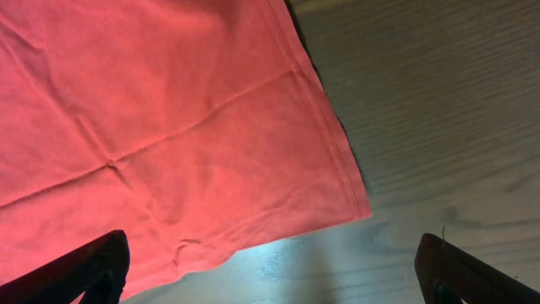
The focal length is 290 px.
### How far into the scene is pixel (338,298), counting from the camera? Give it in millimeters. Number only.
294

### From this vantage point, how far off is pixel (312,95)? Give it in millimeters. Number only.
201

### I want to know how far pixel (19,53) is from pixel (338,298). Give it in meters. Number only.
0.328

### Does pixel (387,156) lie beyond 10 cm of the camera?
yes

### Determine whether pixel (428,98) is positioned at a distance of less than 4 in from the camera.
no

